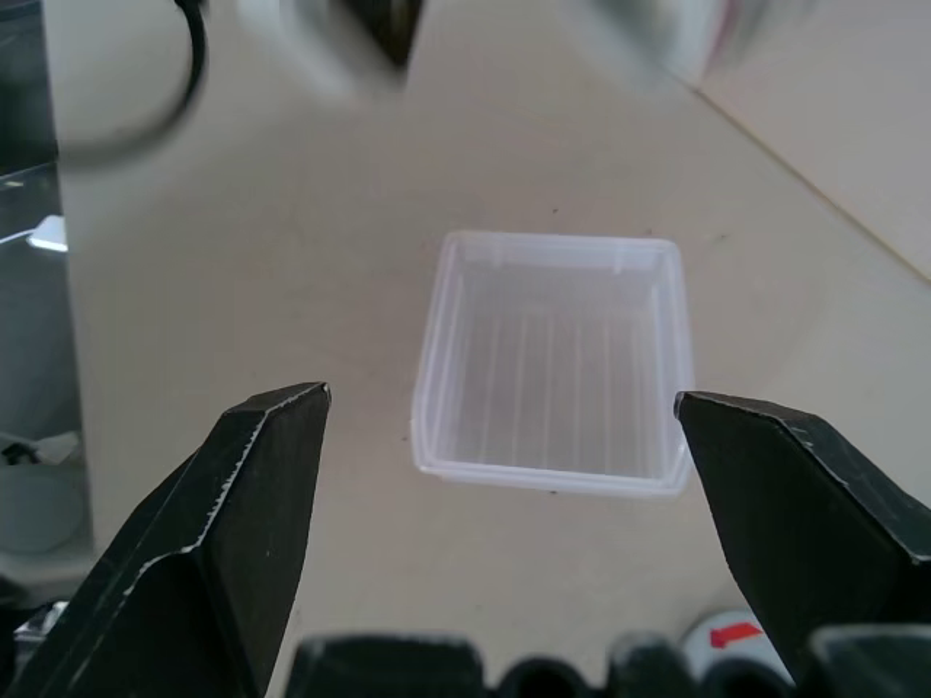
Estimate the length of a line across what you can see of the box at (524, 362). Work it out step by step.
Real span ~ 12.0 cm
Opposite edges: (421, 358), (691, 369)
Span in the image = sqrt((691 - 421)**2 + (369 - 358)**2) = 270 px
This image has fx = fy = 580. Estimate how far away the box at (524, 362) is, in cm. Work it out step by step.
Distance = focal length * real span / span in the image = 580 * 12.0 / 270 = 25.8 cm
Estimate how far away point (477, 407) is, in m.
0.26
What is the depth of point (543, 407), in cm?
25.5
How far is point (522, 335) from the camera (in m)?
0.28
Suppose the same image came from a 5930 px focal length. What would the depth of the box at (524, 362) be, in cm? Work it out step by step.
Distance = focal length * real span / span in the image = 5930 * 12.0 / 270 = 263.6 cm
